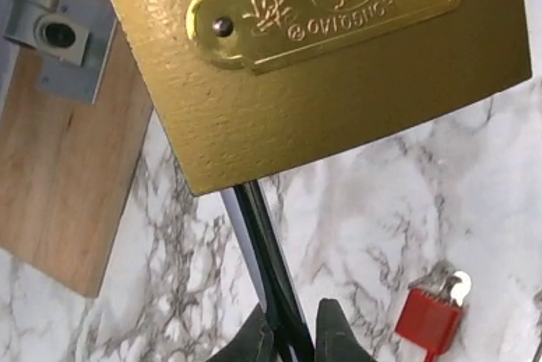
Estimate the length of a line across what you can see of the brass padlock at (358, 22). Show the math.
True span ≈ 6.1 cm
Edges: (133, 48), (523, 4)
Apparent span = sqrt((523 - 133)^2 + (48 - 4)^2) = 392 px
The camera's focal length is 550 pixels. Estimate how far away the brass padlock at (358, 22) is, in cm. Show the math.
Distance from the camera = focal length * true span / apparent span = 550 * 6.1 / 392 = 8.6 cm
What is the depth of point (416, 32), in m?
0.085
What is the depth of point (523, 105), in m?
0.334
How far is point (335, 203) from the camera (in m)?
0.393
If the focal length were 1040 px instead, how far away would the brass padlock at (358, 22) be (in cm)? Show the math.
Distance from the camera = focal length * true span / apparent span = 1040 * 6.1 / 392 = 16.2 cm
